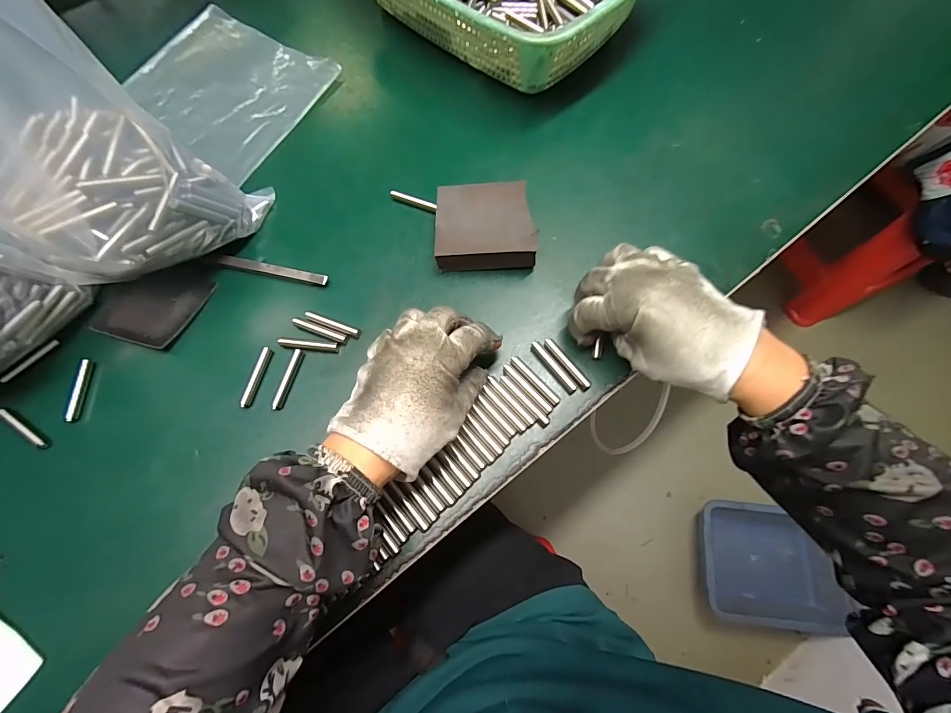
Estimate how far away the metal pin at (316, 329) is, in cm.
32.4
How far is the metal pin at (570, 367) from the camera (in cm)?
30.9
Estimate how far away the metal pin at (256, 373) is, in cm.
31.3
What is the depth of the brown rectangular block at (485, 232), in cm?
34.0
